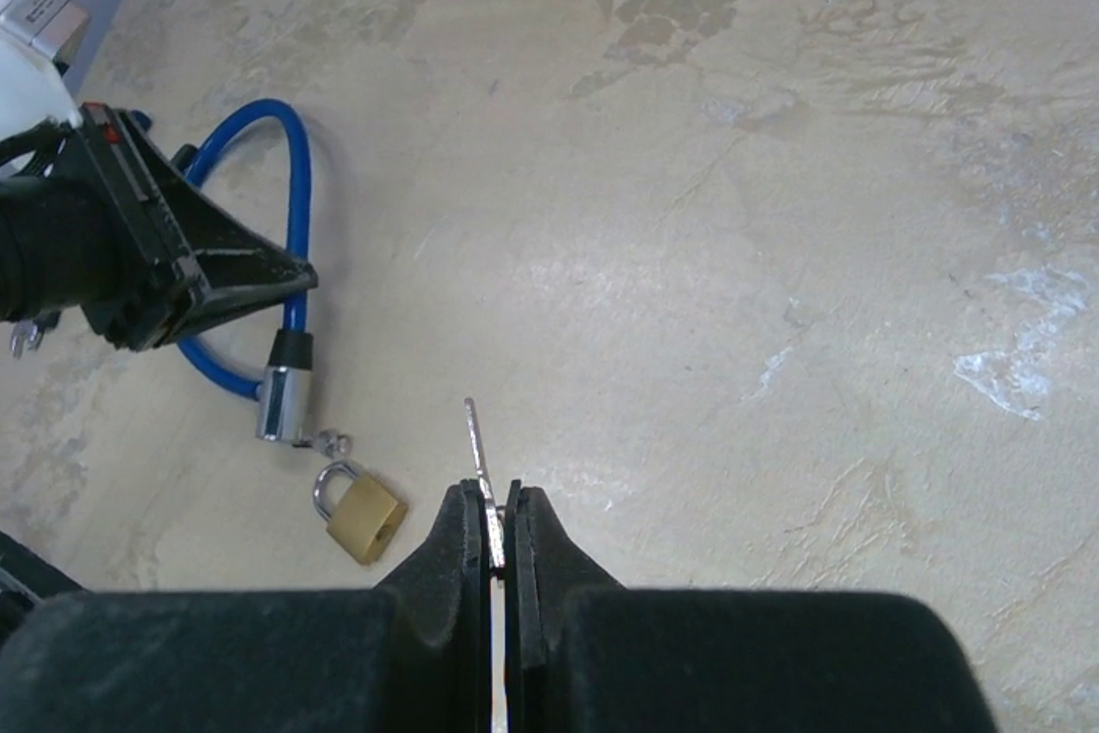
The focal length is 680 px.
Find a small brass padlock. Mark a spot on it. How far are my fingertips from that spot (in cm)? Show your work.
Where the fingertips would meet: at (502, 487), depth ~ 14.8 cm
Small brass padlock: at (368, 513), depth ~ 34.0 cm
Forward = object depth - fingertip depth = 34.0 - 14.8 = 19.2 cm
Right of the fingertips ~ -7.0 cm
Down from the fingertips ~ 4.7 cm
Distance = sqrt(forward**2 + right**2 + down**2) = sqrt(19.2**2 + (-7.0)**2 + 4.7**2) = 21.0 cm
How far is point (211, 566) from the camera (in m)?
0.393
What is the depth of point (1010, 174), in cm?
26.7
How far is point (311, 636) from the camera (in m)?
0.033
